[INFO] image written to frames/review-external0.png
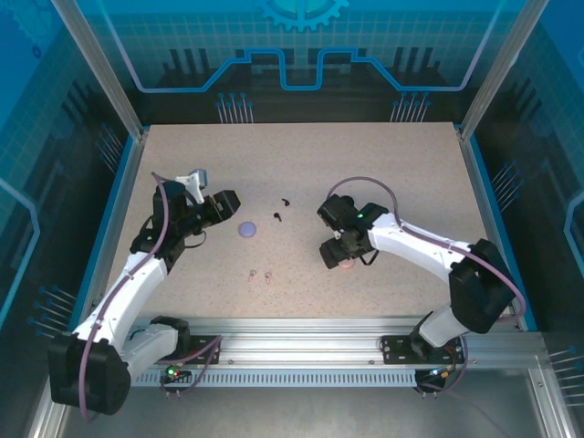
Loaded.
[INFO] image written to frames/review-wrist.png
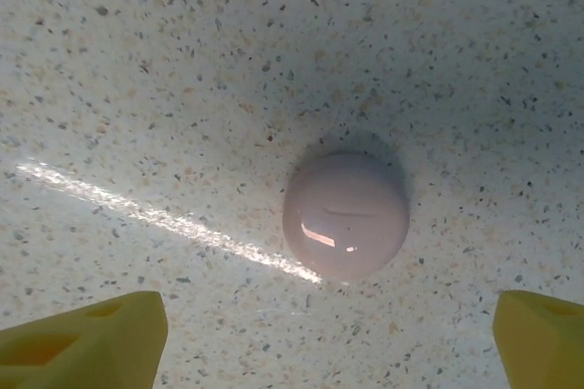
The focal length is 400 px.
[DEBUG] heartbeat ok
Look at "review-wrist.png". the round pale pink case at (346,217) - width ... 0.05 m.
